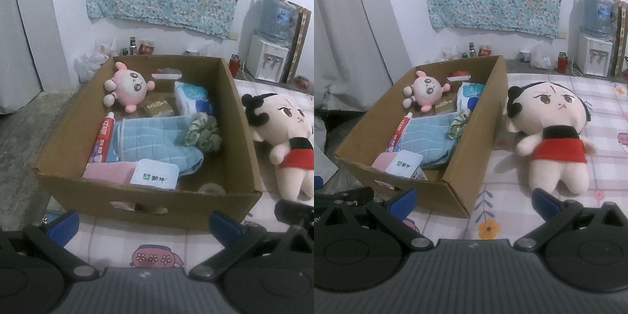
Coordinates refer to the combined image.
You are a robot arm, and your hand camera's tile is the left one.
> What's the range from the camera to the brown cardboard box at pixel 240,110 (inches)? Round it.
About 12 in.
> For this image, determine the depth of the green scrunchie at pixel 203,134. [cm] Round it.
Approximately 37 cm.
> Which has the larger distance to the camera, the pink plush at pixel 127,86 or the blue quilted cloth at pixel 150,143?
The pink plush, I'd say.
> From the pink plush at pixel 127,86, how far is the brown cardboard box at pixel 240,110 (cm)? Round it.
Looks like 27 cm.
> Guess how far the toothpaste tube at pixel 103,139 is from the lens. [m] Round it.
Roughly 0.41 m.
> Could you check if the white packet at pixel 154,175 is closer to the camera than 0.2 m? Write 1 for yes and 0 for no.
0
